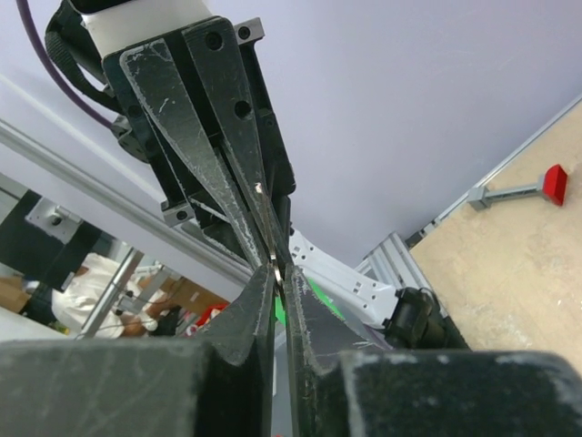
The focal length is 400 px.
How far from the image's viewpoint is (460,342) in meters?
0.638

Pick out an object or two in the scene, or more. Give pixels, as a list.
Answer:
- keyring (277,270)

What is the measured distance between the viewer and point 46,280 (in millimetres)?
1032

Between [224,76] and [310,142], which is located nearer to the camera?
[224,76]

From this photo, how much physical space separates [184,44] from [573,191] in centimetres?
68.5

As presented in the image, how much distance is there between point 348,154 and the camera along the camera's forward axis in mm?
824

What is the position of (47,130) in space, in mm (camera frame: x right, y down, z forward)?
(-516, -186, 823)

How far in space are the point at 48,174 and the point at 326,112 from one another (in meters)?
0.631

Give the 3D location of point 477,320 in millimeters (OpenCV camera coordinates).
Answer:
(304, 166, 643)

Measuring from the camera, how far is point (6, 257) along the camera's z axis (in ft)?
3.223

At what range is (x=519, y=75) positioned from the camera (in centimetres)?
74.1

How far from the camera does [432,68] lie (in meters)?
0.735

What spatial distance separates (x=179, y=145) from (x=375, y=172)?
28.00 inches

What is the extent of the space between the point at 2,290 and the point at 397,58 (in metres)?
2.829

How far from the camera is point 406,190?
0.867m

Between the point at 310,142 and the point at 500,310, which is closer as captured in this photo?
the point at 500,310

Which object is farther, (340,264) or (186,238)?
(186,238)

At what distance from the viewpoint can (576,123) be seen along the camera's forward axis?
709 millimetres
